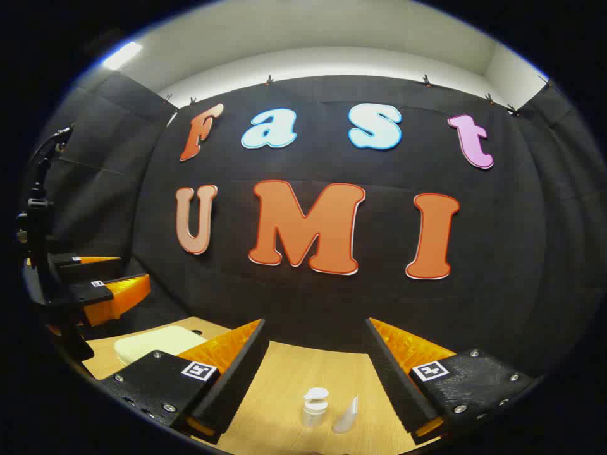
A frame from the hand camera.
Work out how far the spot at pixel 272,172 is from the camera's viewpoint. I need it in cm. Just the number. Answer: 64.9
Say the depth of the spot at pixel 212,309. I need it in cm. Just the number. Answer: 70.5
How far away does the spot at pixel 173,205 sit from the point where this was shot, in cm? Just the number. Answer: 74.1
